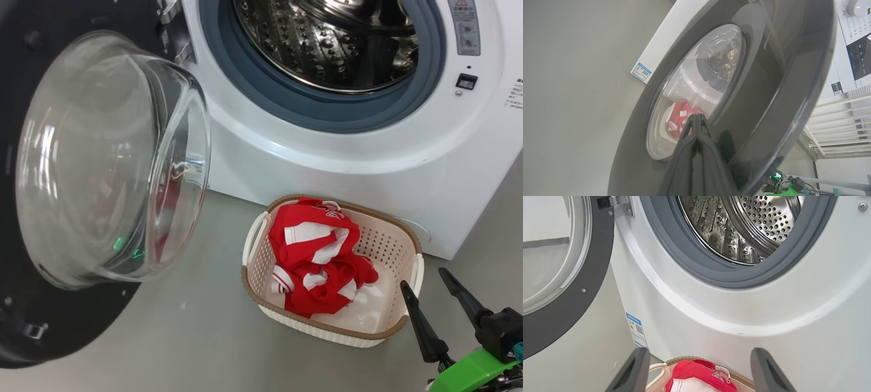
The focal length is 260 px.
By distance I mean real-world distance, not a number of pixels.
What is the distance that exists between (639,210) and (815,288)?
35.4 centimetres

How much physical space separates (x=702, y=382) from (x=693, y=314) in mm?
137

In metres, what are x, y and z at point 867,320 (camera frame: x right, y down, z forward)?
(0.195, 0.030, 0.292)

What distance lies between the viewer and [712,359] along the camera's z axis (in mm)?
523

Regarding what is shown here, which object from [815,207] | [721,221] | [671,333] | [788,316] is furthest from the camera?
[721,221]

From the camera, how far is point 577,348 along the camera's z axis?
0.82 m

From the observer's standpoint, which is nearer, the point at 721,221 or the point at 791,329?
the point at 791,329

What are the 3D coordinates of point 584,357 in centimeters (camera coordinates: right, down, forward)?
(-36.0, 20.0, 78.4)

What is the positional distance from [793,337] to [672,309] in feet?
0.87

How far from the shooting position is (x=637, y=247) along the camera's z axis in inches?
21.96

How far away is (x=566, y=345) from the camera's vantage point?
83.6 cm

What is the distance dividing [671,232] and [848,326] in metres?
0.34

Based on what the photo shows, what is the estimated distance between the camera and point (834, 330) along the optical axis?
0.32 m

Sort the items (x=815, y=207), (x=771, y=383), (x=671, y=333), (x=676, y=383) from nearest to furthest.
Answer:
(x=771, y=383) → (x=815, y=207) → (x=676, y=383) → (x=671, y=333)

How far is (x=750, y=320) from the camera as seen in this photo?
433 mm

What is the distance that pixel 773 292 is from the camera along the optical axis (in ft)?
1.26

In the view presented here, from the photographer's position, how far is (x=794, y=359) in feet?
1.25

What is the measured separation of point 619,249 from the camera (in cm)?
58.6

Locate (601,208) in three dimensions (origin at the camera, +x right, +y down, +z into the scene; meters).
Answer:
(-0.171, -0.150, 0.475)

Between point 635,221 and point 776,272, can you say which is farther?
point 635,221

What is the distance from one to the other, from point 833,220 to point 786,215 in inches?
17.23

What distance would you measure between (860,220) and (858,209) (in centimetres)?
1.1

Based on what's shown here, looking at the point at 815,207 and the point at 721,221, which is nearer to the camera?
the point at 815,207
